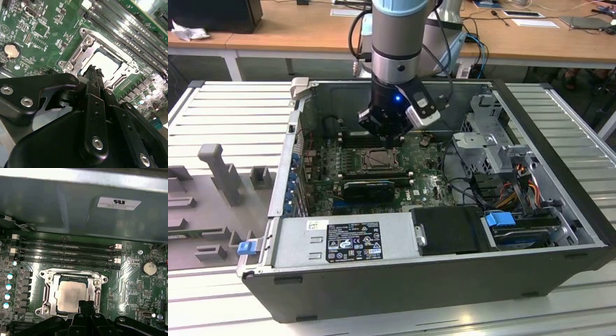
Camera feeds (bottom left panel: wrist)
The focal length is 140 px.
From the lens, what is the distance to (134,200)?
100 millimetres

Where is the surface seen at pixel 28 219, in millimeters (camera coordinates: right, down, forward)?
(-70, -41, 172)

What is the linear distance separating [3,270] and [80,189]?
175mm

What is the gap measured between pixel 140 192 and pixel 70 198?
0.052 metres

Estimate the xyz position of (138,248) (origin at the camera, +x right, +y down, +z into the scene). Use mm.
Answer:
(85, -6, 219)

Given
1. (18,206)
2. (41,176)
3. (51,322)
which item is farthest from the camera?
(18,206)

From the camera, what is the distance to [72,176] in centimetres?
6.5

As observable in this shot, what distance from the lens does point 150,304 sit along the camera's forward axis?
0.212 metres

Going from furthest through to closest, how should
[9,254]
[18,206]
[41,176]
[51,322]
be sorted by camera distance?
[9,254], [18,206], [51,322], [41,176]

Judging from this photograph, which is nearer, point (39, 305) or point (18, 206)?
point (18, 206)

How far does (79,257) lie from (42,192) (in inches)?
4.79

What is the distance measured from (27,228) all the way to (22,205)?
3.09 inches

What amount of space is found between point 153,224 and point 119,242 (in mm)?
75

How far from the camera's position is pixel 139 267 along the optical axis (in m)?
0.216

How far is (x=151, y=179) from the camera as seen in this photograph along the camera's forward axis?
6.8 cm

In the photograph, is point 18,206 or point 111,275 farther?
point 111,275

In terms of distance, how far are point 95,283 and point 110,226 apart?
86 mm

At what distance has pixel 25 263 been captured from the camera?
204mm

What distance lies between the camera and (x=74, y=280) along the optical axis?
202 mm

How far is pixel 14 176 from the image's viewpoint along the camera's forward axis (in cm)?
6.4

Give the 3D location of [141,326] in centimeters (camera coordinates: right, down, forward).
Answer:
(4.1, 5.3, 9.9)

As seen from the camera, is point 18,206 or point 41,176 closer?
point 41,176

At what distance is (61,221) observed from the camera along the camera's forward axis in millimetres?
165
